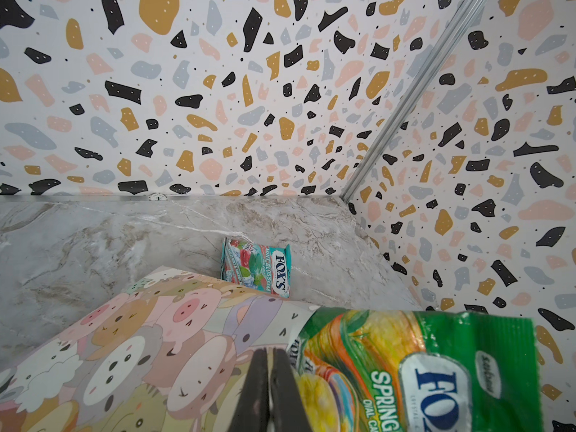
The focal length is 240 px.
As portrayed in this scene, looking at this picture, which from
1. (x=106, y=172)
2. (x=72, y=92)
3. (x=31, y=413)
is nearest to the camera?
(x=31, y=413)

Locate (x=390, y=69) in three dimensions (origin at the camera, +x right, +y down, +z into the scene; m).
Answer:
(0.248, -0.333, 0.626)

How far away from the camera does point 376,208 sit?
2.691 feet

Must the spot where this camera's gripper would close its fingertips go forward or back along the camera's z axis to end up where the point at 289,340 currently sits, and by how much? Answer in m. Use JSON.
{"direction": "forward", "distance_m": 0.054}

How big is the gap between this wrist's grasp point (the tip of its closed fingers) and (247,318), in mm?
96

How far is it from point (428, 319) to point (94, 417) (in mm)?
216

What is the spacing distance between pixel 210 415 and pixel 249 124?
525 millimetres

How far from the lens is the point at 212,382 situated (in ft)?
0.46

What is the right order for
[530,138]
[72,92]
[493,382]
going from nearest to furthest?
[493,382], [72,92], [530,138]

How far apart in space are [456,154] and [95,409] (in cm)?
78.3

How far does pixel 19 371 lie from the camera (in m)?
0.20

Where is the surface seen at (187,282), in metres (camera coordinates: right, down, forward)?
(-0.114, 0.070, 0.263)

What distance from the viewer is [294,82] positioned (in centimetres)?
53.8

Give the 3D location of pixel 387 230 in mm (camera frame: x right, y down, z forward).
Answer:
(313, 46, 791)

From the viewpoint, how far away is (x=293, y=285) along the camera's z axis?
520 millimetres

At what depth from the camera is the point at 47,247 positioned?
1.230 feet

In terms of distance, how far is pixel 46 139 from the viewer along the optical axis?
0.40 meters

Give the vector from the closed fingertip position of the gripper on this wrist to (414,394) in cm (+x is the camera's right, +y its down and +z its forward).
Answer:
(6.3, 2.0, 1.8)

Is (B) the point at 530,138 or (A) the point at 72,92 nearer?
(A) the point at 72,92

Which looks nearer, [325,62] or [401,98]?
[325,62]

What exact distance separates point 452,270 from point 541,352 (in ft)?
0.69

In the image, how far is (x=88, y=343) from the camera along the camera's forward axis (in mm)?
214

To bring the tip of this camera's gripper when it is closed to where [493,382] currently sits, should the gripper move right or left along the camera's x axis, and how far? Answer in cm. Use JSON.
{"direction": "right", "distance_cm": 9.7}

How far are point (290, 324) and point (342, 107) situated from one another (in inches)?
23.57

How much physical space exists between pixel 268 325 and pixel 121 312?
18.6 cm

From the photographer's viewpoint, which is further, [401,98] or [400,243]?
[400,243]

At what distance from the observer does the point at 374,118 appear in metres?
0.72
